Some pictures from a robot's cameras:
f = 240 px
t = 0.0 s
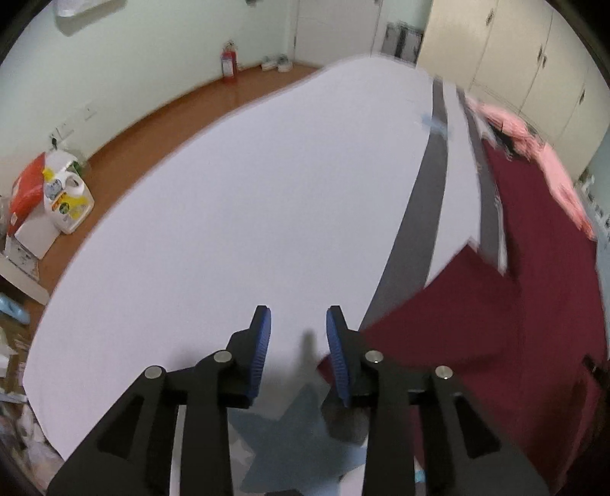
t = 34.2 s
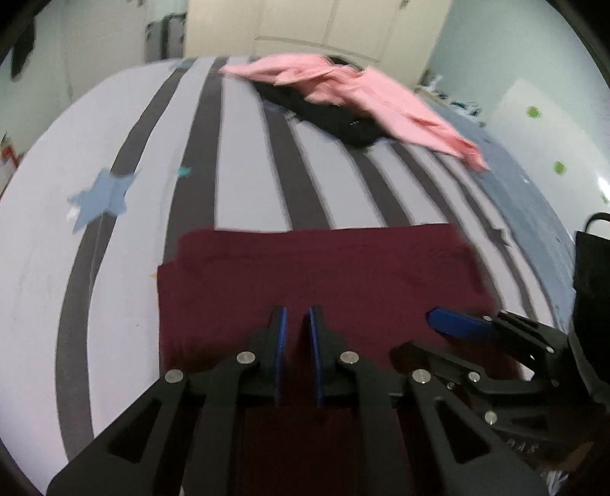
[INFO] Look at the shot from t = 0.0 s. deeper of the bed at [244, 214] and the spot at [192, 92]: the spot at [192, 92]
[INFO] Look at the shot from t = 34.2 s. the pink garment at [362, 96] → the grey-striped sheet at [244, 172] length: 272mm
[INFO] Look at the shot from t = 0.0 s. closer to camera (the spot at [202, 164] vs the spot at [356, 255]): the spot at [356, 255]
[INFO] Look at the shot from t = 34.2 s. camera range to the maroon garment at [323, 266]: 162mm
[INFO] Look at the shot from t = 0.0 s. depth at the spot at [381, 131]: 306mm
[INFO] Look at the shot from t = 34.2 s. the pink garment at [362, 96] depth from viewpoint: 333mm
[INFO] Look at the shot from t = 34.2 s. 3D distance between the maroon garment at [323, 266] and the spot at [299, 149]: 174mm
